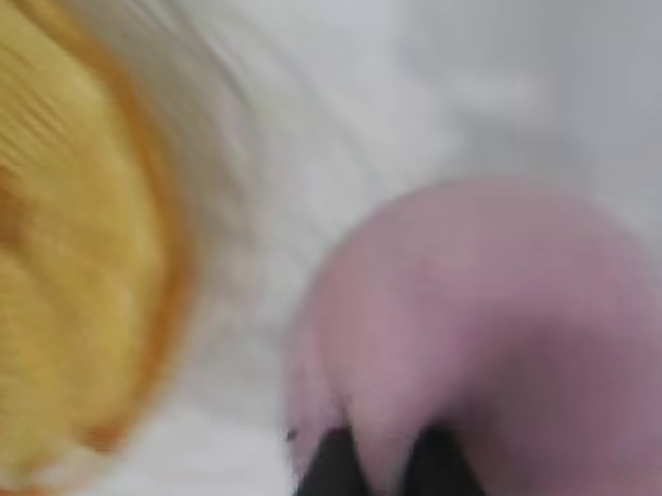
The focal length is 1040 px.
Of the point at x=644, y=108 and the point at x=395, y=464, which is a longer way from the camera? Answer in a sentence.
It's the point at x=644, y=108.
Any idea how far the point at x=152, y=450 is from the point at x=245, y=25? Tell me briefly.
About 82 mm apart.
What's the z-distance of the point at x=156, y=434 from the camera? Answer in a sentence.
The camera is 200 mm from the point at x=156, y=434.
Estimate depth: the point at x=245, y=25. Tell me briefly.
Depth: 195 mm.
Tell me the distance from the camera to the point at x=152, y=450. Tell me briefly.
Around 199 mm.
